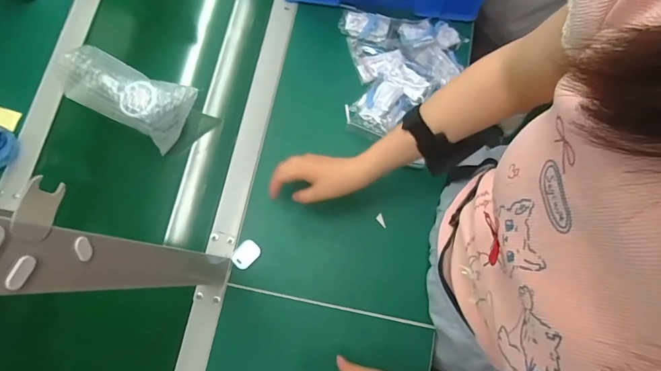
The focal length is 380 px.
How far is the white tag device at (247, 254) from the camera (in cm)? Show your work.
Opposite edges: (256, 243), (235, 265)
Physical size ≈ 4.4 cm
Size in the image = √((256 - 235)² + (265 - 243)²) = 30 px
Distance from the camera = focal length × physical size / size in the image = 380 × 4.4 / 30 = 55.7 cm
